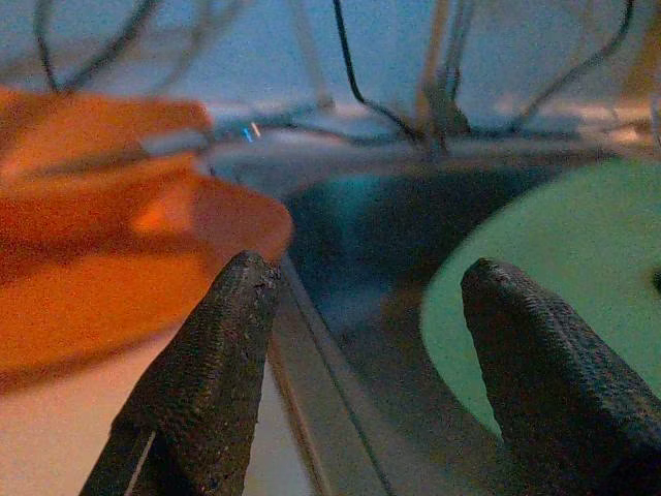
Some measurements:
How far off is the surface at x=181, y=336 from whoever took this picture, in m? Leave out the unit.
0.071
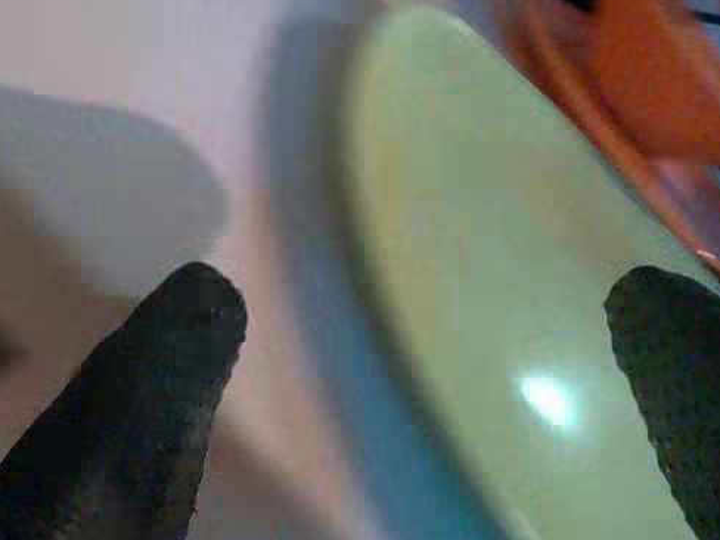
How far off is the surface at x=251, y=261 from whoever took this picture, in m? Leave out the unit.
0.138
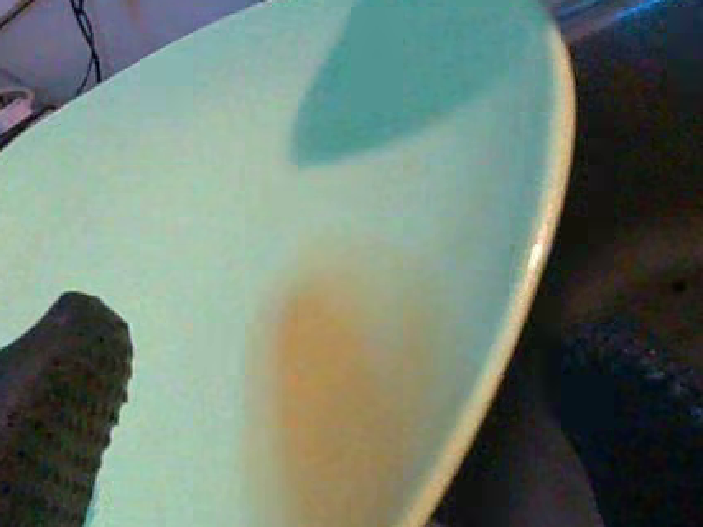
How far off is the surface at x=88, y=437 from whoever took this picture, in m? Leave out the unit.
0.080
